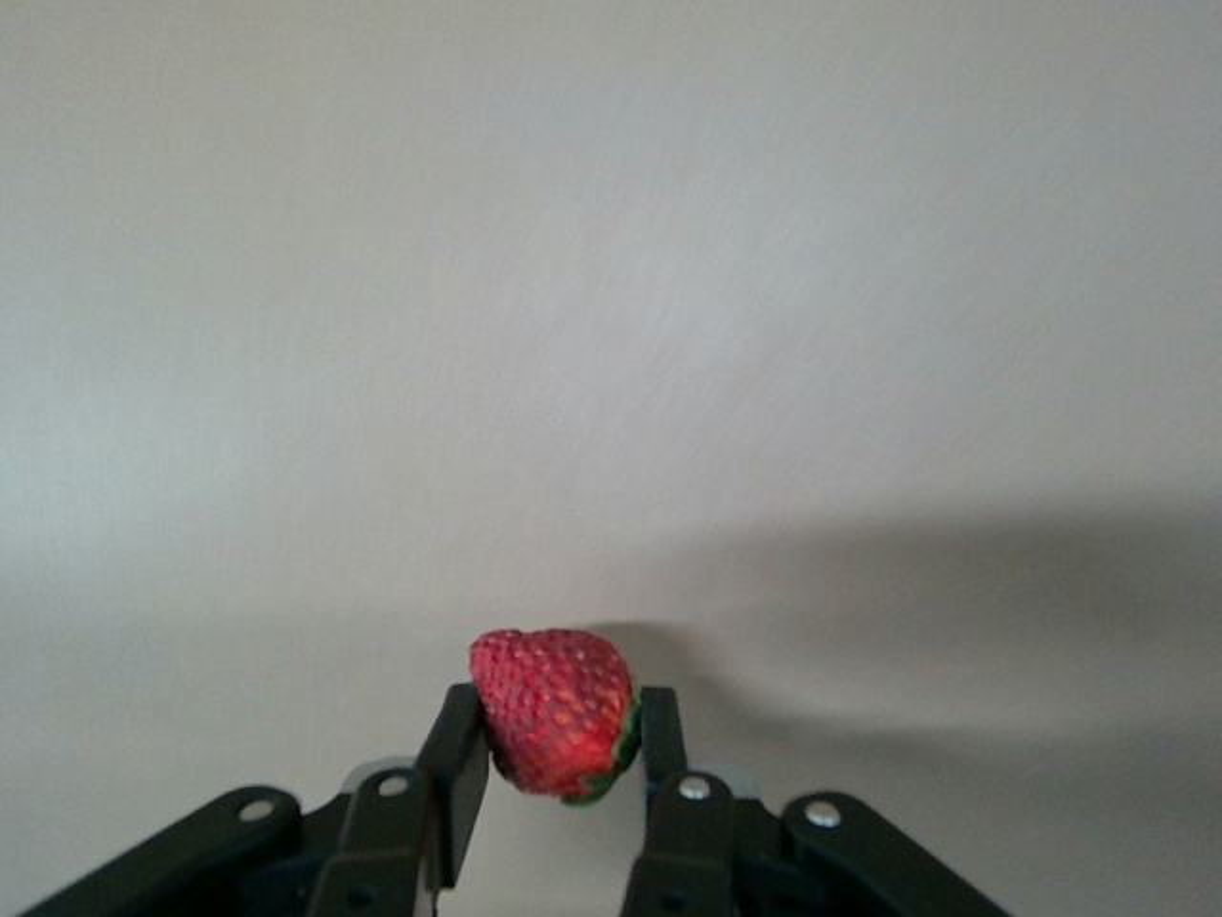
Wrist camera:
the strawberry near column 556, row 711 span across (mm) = 30
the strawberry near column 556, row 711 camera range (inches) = 6
